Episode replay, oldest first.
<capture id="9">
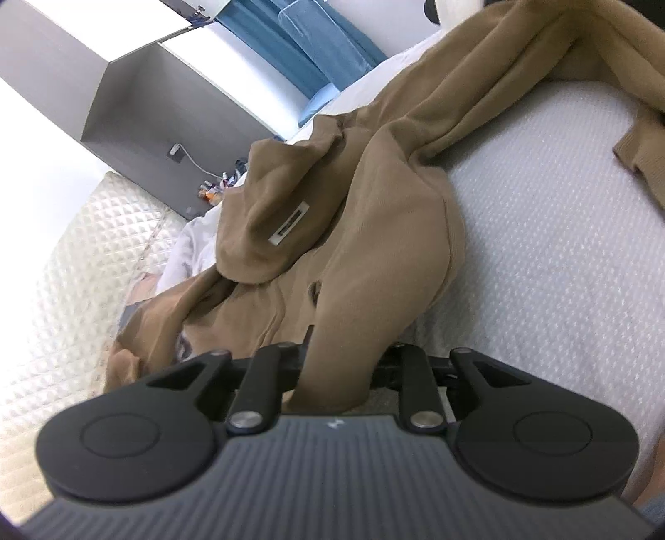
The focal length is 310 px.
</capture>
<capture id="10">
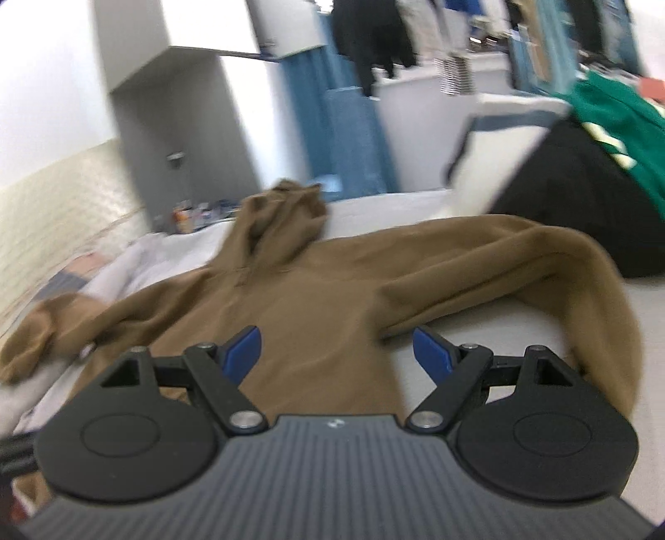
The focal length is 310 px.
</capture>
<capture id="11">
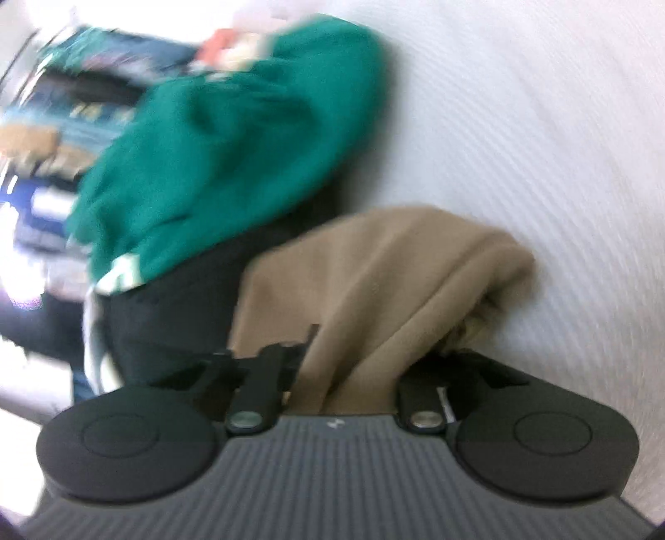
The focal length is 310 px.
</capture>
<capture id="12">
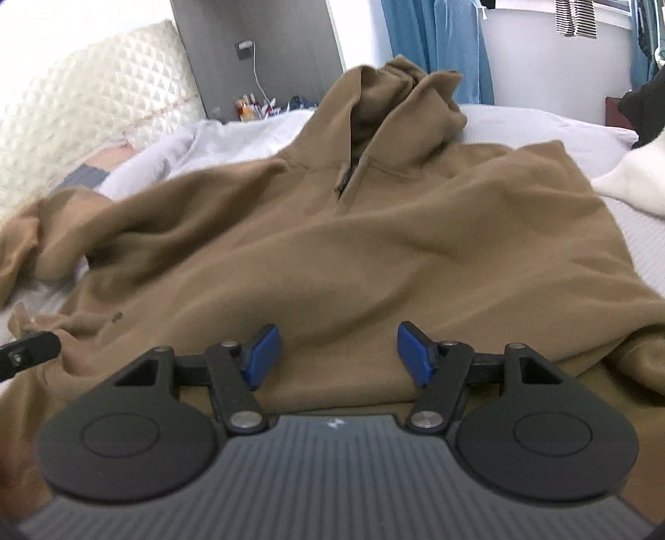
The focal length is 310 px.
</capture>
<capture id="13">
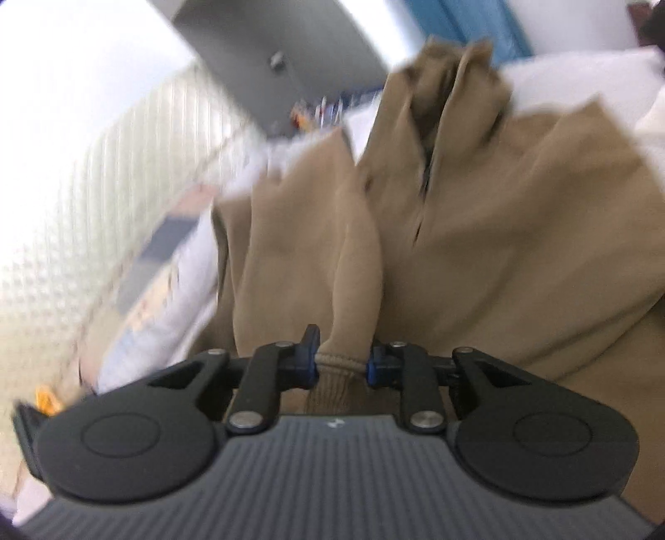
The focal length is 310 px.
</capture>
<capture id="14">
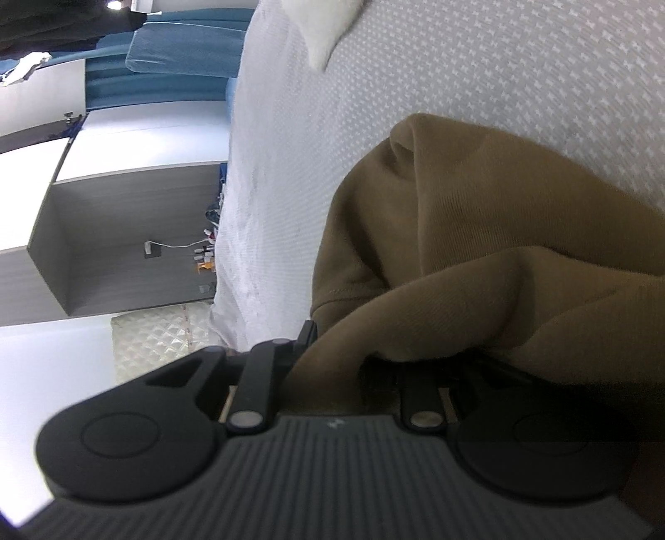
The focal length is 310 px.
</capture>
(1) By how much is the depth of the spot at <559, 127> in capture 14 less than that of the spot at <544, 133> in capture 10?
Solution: 24.8 cm
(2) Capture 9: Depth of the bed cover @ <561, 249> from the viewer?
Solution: Approx. 15.4 cm
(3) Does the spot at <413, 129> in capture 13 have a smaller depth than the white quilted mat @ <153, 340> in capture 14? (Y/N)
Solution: Y
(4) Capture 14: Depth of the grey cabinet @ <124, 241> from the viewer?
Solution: Approx. 132.3 cm
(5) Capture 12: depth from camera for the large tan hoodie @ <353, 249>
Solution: Approx. 16.2 cm
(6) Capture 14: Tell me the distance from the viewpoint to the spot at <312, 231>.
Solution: Approx. 29.7 cm
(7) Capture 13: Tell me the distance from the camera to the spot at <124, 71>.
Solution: Approx. 82.0 cm
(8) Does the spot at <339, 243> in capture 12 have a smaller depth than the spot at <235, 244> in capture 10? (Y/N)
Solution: Y
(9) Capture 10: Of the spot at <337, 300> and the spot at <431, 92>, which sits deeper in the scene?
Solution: The spot at <431, 92>
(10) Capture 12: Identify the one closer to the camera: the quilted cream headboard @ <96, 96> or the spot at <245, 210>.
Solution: The spot at <245, 210>
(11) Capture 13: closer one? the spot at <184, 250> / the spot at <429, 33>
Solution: The spot at <184, 250>
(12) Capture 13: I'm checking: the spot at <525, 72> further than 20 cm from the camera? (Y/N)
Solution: Y
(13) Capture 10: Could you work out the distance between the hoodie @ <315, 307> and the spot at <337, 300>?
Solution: Approx. 3.2 cm
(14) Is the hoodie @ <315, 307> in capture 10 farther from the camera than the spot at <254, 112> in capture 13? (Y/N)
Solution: N
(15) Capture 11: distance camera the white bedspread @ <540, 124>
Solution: Approx. 11.7 cm
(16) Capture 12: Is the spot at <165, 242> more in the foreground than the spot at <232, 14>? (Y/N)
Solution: Y
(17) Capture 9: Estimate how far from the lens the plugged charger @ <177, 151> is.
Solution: Approx. 146.4 cm
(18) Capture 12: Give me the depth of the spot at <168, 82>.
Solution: Approx. 88.6 cm
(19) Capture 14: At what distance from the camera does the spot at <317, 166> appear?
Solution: Approx. 26.8 cm
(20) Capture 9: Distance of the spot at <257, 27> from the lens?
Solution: Approx. 168.2 cm
